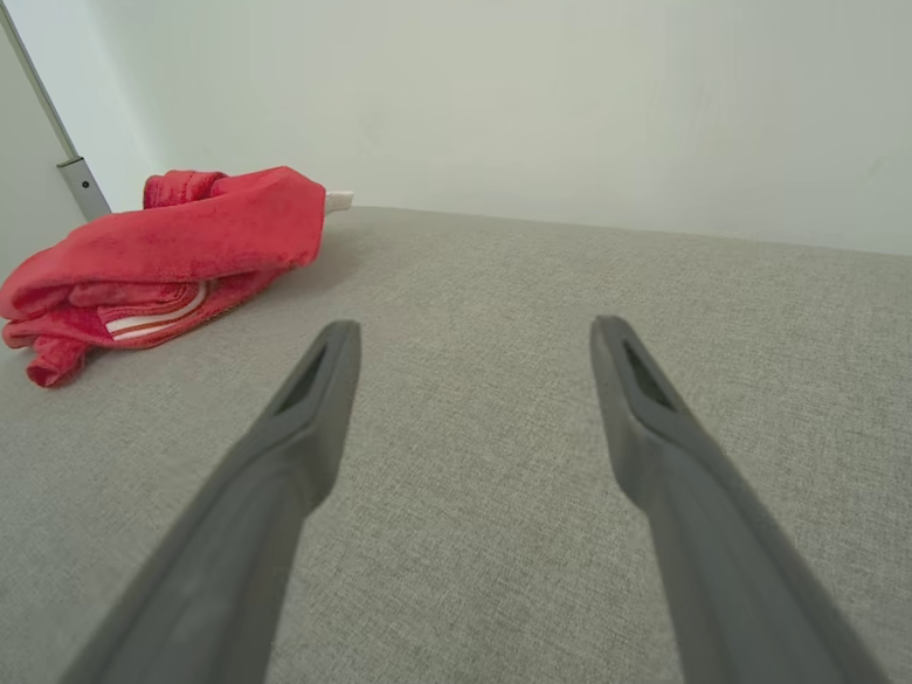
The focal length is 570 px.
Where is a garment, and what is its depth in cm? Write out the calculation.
Position in the image: (167, 260)
Endpoints: (137, 211), (204, 323)
Span in pixels = √((204 − 137)² + (323 − 211)²) = 131 px
Real span ≈ 8.1 cm
Distance = focal length × real span ÷ span in pixels = 570 × 8.1 ÷ 131 = 35.2 cm
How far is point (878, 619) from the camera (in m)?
0.155
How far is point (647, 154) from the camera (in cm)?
57.1
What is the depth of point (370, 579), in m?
0.200
